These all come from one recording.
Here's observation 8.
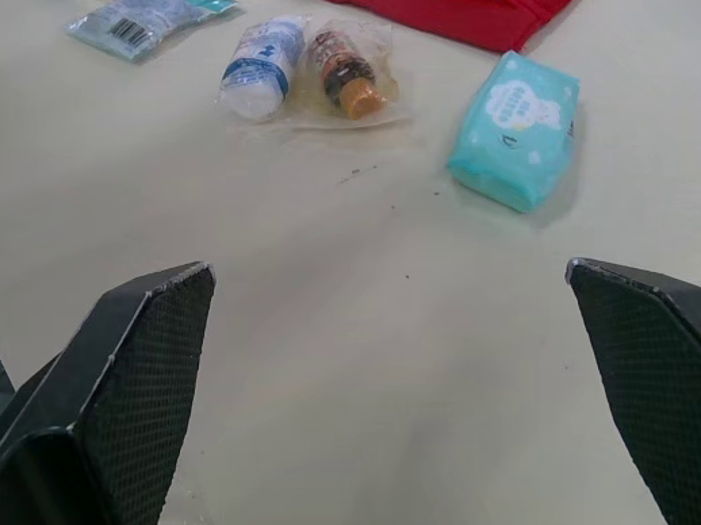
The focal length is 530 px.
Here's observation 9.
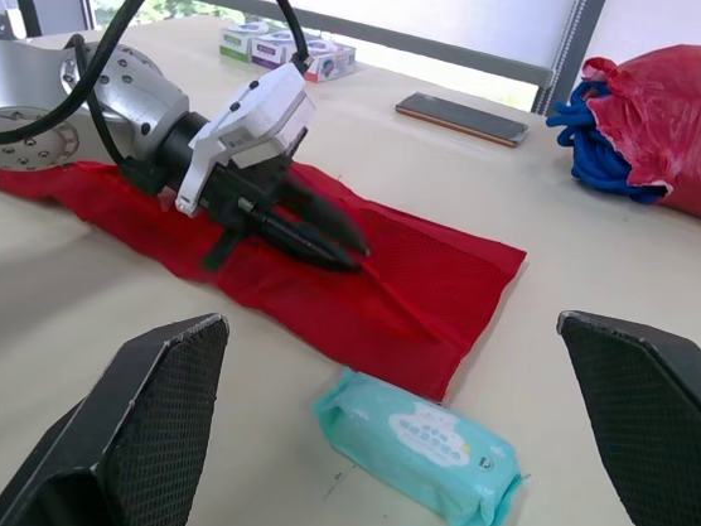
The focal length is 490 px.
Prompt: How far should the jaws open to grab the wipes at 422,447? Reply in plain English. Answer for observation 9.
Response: 4.5 cm

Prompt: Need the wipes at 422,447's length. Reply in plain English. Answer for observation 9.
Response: 9.8 cm end to end.

